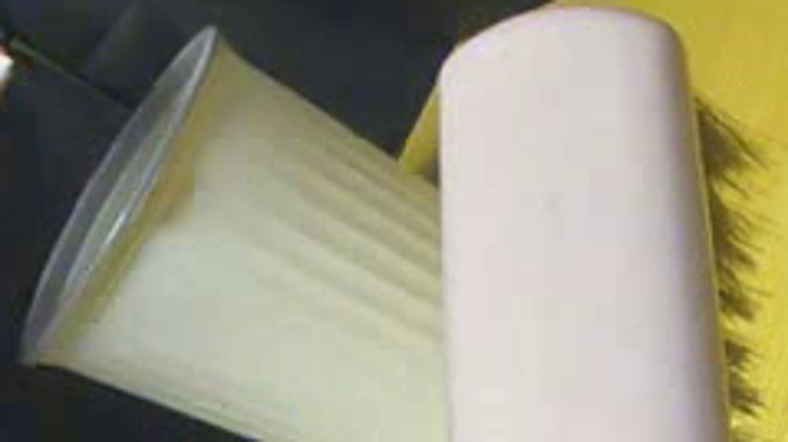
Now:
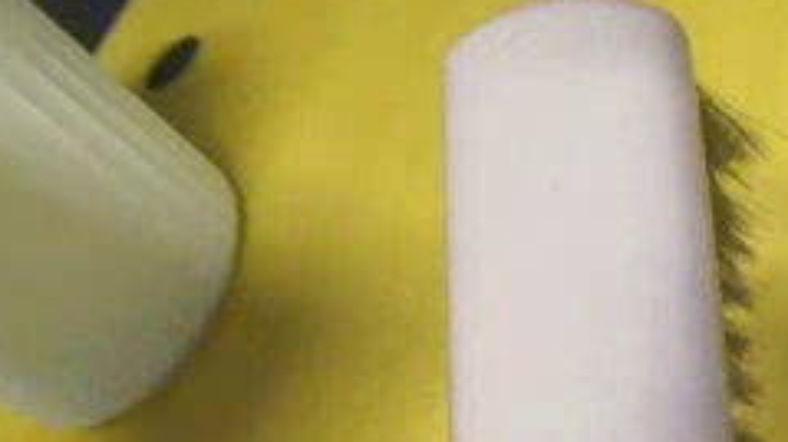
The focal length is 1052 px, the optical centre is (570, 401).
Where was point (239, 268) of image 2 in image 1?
hidden
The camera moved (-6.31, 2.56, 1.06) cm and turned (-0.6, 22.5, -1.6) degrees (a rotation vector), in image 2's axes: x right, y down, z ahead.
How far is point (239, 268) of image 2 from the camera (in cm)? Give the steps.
In image 1: hidden, so can't triangulate
Depth ≈ 49.0 cm
